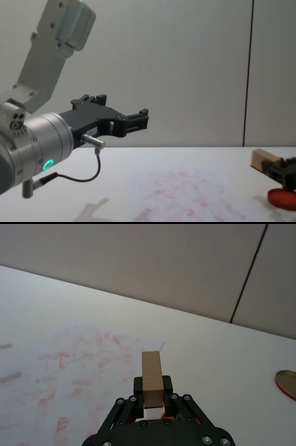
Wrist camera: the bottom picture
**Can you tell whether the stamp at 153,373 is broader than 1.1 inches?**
nope

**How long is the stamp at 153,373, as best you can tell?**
about 2.0 inches

